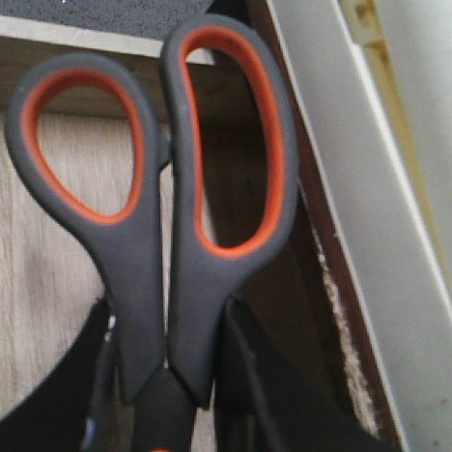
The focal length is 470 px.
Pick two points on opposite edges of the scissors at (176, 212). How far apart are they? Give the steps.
Actual span ~ 5.9 cm
Opposite edges: (89, 253), (297, 157)
Apparent span = sqrt((297 - 89)**2 + (253 - 157)**2) = 229 px
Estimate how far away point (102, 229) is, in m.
0.12
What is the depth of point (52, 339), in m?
0.19
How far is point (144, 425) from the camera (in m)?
0.11
